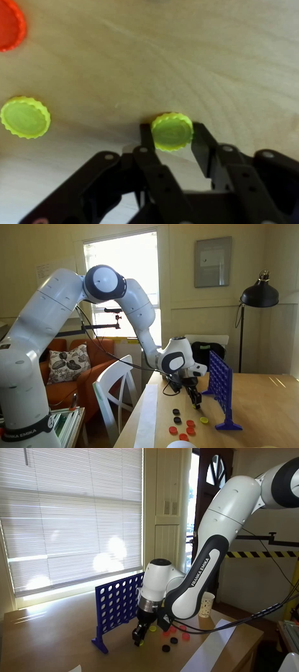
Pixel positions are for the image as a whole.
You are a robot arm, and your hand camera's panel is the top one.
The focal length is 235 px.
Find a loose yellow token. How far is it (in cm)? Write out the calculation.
Location: (25, 117)
Edges: (0, 112), (50, 122)
Size in the image = sqrt((50 - 0)**2 + (122 - 112)**2) = 51 px
True size ~ 3.3 cm
Depth = focal length * true size / size in the image = 235 * 3.3 / 51 = 15.2 cm
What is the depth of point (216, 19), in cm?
13.0
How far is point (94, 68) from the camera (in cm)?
14.5
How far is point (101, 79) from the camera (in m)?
0.149
